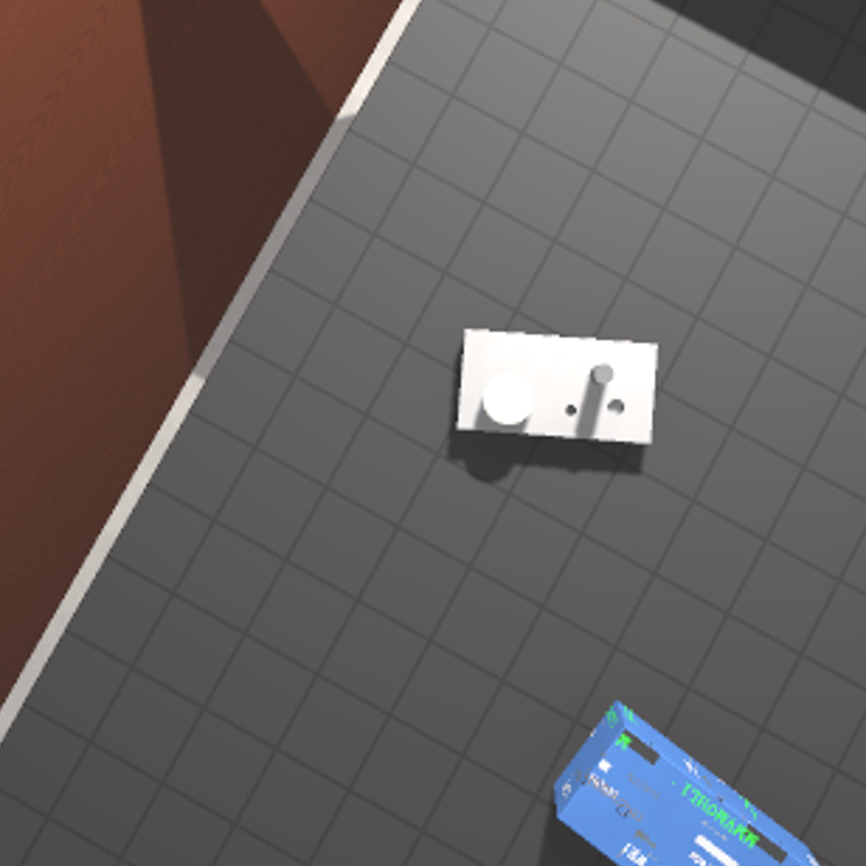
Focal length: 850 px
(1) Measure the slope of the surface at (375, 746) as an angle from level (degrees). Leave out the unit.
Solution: 0
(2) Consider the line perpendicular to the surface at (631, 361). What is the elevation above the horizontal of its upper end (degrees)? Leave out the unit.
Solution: 90
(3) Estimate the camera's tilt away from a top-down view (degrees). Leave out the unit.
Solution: 6
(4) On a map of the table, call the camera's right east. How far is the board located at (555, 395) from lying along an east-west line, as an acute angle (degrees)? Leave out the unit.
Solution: 5
